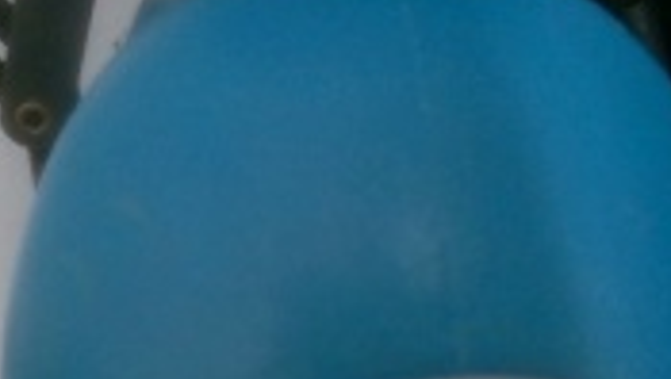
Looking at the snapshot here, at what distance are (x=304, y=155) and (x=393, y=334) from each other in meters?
0.01

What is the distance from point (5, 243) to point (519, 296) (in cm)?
21.7

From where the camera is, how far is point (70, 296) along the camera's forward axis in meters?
0.07

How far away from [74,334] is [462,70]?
0.140 feet

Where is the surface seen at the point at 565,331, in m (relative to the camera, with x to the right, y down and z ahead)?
(0.016, 0.010, 0.062)

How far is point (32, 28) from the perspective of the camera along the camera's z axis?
110mm

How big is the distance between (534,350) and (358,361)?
0.041 feet

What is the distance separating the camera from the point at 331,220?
66 mm

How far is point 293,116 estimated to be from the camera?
62 millimetres

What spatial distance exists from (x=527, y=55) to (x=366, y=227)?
25 mm

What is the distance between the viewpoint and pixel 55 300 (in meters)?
0.08

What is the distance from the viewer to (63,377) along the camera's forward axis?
7.4cm

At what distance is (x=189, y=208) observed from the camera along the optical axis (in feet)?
0.24

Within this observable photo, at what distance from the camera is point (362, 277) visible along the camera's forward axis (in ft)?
0.20

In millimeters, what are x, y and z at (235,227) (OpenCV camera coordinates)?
(-8, 3, 64)

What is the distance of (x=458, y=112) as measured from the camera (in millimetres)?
77

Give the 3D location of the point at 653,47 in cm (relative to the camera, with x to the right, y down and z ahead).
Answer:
(13.0, -5.7, 37.6)

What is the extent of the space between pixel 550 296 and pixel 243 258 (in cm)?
2.2
